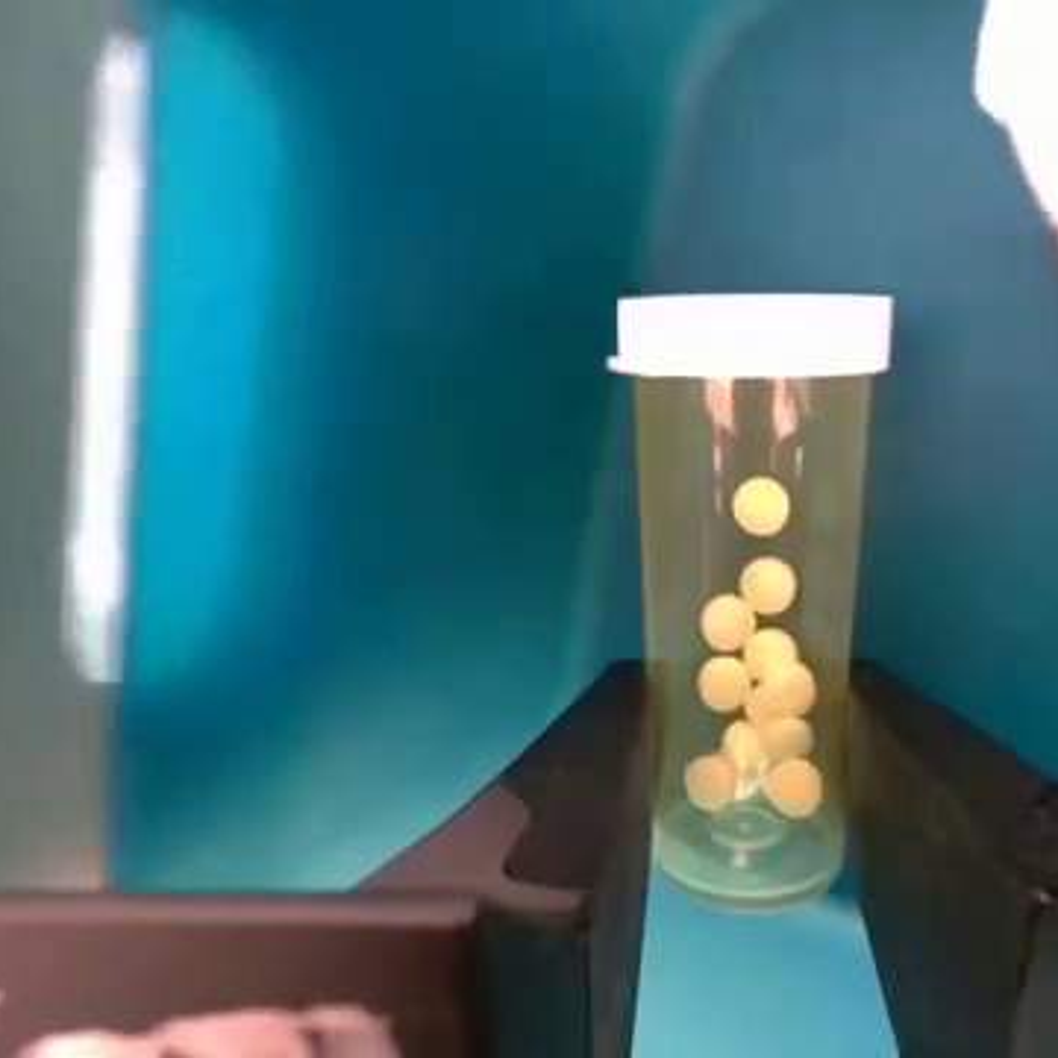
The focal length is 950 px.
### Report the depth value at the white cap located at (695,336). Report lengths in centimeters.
Maybe 7.9cm.

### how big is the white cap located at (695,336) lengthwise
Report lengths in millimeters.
I'd put the white cap located at (695,336) at 23mm.

